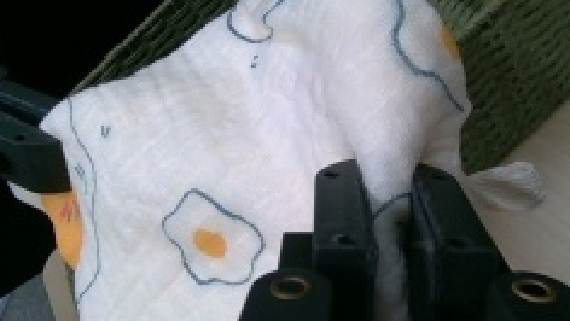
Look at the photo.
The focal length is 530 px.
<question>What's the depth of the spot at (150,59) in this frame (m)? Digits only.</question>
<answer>0.470</answer>
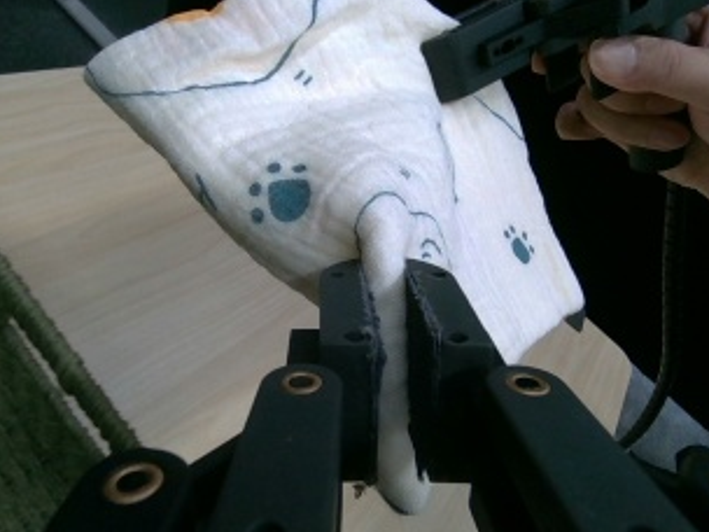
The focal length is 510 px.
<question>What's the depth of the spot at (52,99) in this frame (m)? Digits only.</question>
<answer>0.420</answer>
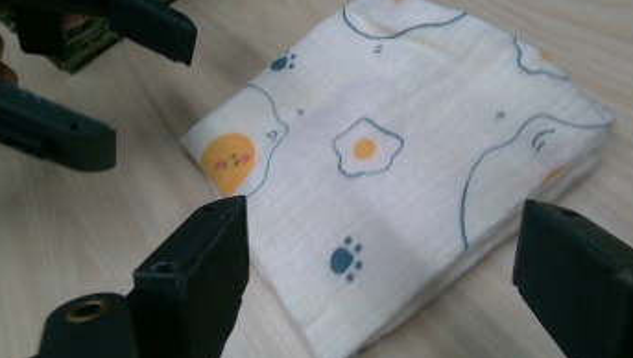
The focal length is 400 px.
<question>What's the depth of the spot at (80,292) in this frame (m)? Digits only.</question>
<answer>0.217</answer>
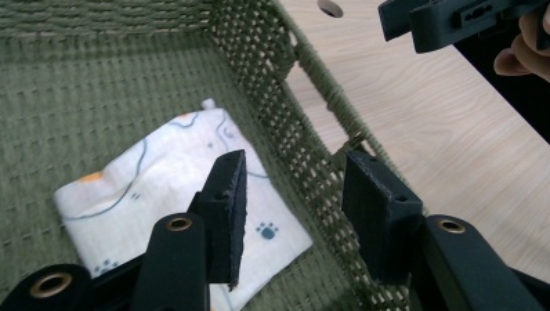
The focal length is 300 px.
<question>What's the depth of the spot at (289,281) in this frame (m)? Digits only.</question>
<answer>0.245</answer>
